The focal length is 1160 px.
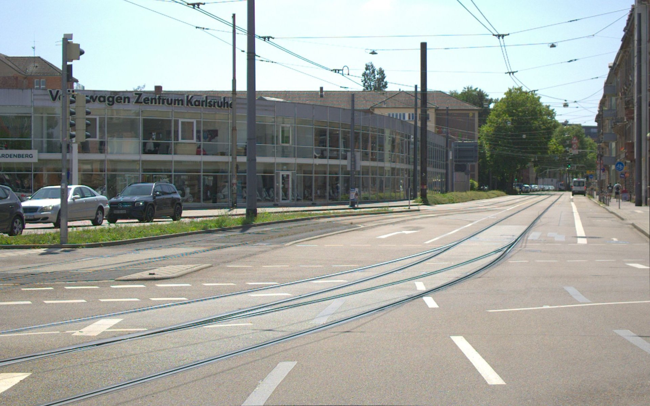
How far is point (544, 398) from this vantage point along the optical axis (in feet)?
26.1

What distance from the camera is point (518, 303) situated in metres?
14.8

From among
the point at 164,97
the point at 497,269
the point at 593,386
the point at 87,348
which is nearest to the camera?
the point at 593,386

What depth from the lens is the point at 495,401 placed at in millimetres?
7811

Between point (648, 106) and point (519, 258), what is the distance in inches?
2231

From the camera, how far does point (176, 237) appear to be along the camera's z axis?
101ft

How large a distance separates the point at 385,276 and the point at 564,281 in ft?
9.97

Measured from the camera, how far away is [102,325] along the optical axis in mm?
12254

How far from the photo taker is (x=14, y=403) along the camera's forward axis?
26.3ft

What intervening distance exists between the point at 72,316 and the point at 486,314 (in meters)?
4.80

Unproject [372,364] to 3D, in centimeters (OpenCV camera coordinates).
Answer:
(41, 136, 959)

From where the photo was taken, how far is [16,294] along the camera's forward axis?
51.8ft

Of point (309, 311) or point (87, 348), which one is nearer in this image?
point (87, 348)

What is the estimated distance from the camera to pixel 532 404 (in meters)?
7.77

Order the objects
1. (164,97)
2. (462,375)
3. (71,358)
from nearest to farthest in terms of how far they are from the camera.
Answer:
(462,375)
(71,358)
(164,97)

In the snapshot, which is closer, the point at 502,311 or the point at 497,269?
the point at 502,311

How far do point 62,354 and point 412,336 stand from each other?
3418mm

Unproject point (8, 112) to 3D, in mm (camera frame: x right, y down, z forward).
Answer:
(-18809, -5106, 69343)

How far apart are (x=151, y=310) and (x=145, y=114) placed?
60257 mm

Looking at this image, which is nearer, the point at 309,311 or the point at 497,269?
the point at 309,311

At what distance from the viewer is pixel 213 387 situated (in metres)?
8.51

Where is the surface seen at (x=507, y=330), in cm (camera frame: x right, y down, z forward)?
(191, 136, 1200)

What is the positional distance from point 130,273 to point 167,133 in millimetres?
60558
